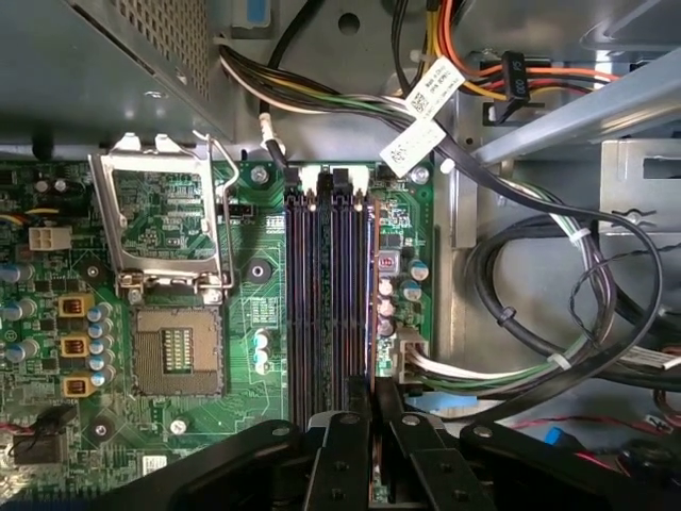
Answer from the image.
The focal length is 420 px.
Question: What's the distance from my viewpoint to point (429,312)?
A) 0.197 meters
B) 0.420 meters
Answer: A) 0.197 meters

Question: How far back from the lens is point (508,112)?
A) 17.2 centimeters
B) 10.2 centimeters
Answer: A) 17.2 centimeters

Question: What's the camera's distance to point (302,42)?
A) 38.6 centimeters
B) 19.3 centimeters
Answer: B) 19.3 centimeters

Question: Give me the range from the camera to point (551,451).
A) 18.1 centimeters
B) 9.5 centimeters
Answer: B) 9.5 centimeters

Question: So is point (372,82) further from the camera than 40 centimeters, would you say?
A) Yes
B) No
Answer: B) No

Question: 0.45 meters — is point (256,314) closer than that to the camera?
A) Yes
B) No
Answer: A) Yes

